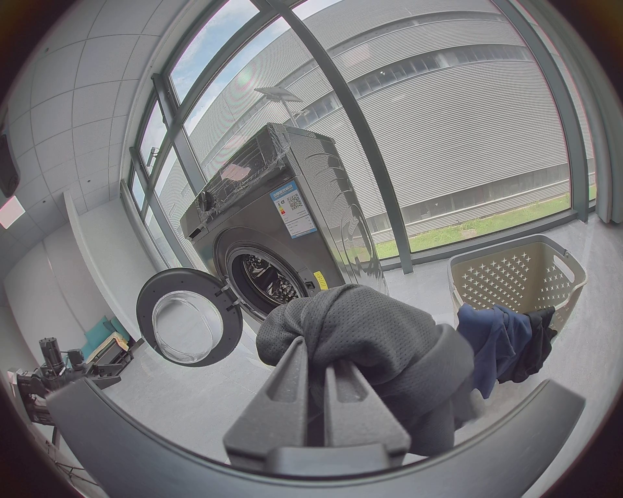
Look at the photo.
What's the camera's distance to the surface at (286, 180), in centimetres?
31.8 centimetres from the camera.

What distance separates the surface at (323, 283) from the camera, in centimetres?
40.7 centimetres.

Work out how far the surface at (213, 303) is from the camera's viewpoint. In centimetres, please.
The depth is 59.8 centimetres.

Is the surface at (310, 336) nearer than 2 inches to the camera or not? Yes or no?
no

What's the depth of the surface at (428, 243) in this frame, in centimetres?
Depth: 99.4 centimetres.

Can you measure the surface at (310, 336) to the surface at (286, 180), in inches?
Close to 11.9 inches.

